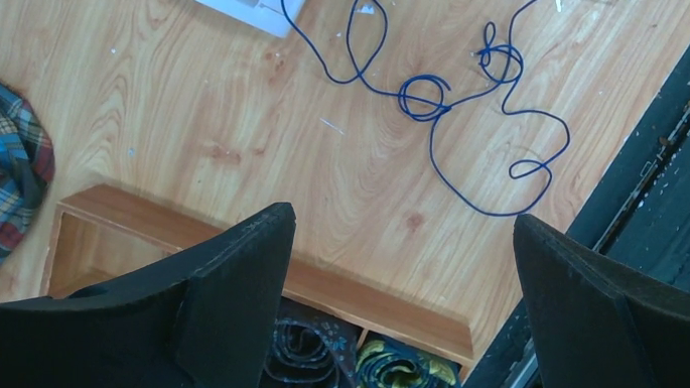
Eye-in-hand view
Between the plaid cloth located at (12, 166) and the wooden tray located at (99, 213), the object the gripper's fingertips would have to travel a shorter distance to reach is the wooden tray.
Carrying the white bin located at (250, 5) to the plaid cloth located at (12, 166) means a horizontal move to the left in the frame.
The white bin located at (250, 5) is the target; the vertical direction the wooden tray located at (99, 213) needs to travel in the image is up.
